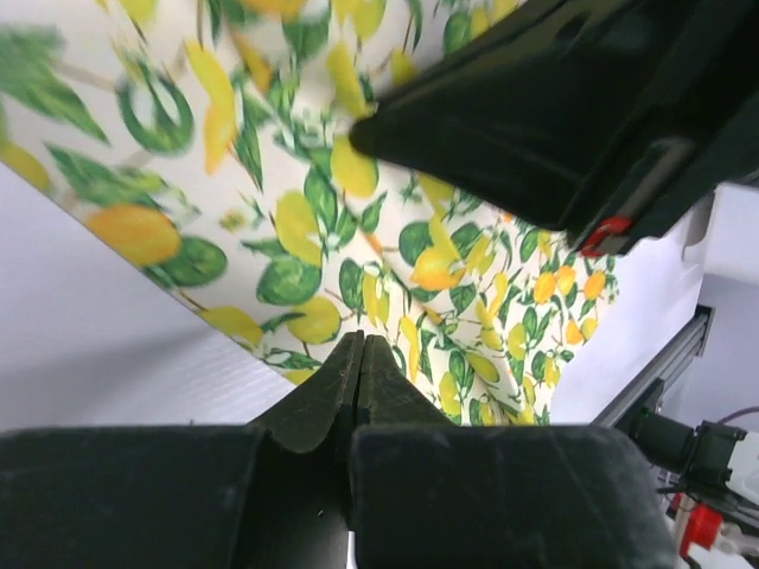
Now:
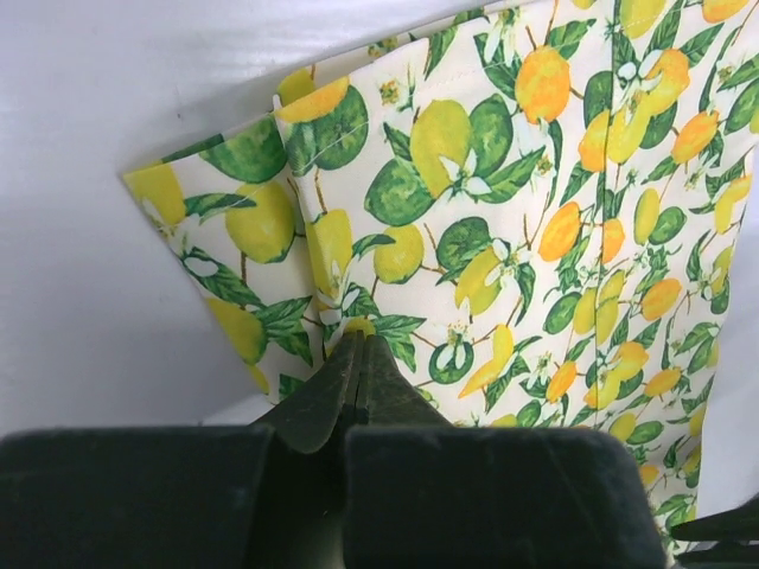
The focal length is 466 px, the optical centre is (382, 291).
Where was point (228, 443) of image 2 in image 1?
on the gripper
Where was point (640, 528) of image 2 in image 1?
on the gripper
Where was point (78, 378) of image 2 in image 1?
out of view
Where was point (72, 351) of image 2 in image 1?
out of view
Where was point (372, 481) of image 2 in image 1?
on the gripper
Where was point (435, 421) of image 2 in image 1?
on the gripper
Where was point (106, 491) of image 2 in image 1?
on the gripper
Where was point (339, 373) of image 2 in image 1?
on the gripper
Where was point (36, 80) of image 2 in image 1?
out of view
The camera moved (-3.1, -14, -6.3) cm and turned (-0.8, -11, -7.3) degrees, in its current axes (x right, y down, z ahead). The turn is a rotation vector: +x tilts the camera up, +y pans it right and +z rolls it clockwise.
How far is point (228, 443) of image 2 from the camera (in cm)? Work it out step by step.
In image 1: it moves with the camera, so can't triangulate
Estimated depth ≈ 3.3 cm
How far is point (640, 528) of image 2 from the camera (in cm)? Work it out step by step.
In image 1: it moves with the camera, so can't triangulate
Estimated depth ≈ 3.0 cm
